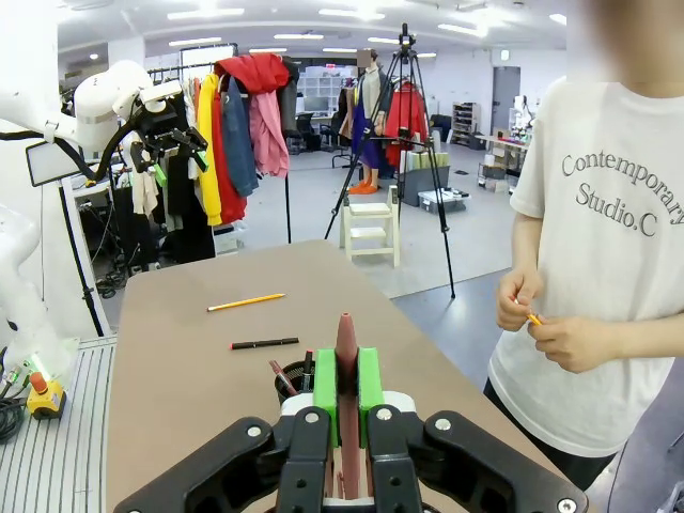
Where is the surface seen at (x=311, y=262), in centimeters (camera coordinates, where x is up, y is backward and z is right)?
(1.7, -103.9, -8.3)

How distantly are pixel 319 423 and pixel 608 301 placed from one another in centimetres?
52.6

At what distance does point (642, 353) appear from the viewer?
1.285 feet

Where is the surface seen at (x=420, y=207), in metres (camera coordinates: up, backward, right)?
(0.707, -4.420, 0.904)

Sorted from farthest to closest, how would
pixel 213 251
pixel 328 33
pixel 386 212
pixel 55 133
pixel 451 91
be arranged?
pixel 451 91, pixel 328 33, pixel 386 212, pixel 213 251, pixel 55 133

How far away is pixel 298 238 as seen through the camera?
11.739 ft

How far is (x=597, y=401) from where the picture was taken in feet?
1.670

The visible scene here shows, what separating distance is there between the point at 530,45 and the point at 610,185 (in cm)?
687.4

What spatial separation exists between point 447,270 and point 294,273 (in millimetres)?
2239

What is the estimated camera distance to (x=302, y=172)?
5976 millimetres

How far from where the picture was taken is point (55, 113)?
647 millimetres

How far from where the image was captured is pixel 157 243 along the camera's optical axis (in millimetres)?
3265

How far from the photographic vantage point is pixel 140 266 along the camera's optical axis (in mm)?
2926

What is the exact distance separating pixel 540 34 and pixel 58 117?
6760 mm

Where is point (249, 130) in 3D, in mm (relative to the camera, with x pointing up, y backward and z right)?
(773, -2047, -522)

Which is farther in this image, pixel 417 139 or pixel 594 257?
pixel 417 139

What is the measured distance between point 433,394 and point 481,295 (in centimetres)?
225.0

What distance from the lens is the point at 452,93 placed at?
19.719 ft

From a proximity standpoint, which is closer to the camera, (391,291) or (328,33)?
(391,291)

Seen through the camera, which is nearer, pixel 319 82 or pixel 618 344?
pixel 618 344

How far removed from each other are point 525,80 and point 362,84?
10.678ft

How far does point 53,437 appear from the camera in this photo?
2.004ft

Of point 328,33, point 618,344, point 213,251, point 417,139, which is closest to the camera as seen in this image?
point 618,344
